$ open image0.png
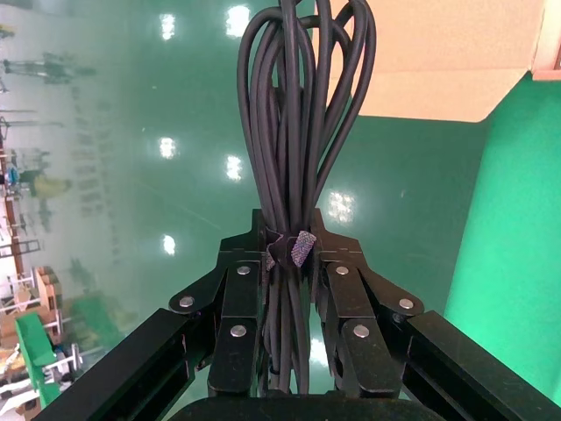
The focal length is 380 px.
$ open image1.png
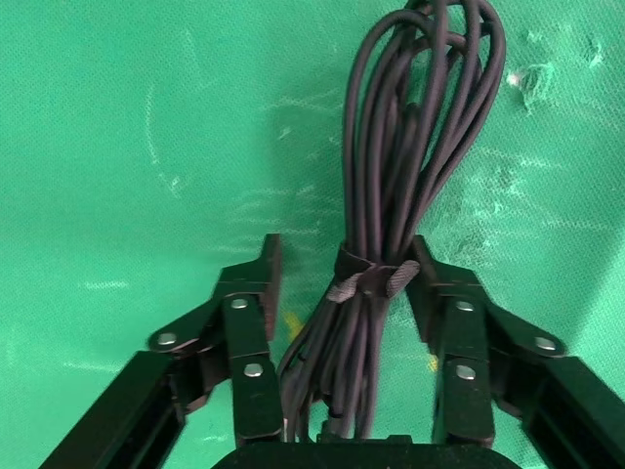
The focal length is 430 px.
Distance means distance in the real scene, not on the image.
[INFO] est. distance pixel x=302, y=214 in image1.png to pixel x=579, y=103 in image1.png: 10.6 cm.
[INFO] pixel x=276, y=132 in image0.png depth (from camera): 14.5 cm.
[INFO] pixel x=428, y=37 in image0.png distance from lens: 37.8 cm.
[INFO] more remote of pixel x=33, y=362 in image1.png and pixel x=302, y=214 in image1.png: Pixel x=33, y=362 in image1.png.
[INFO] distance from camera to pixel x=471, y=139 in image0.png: 40.2 cm.
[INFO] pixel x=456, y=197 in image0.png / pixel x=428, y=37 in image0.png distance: 16.9 cm.
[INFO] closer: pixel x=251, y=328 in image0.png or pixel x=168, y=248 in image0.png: Pixel x=251, y=328 in image0.png.
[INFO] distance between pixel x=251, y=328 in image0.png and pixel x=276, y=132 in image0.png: 7.8 cm.
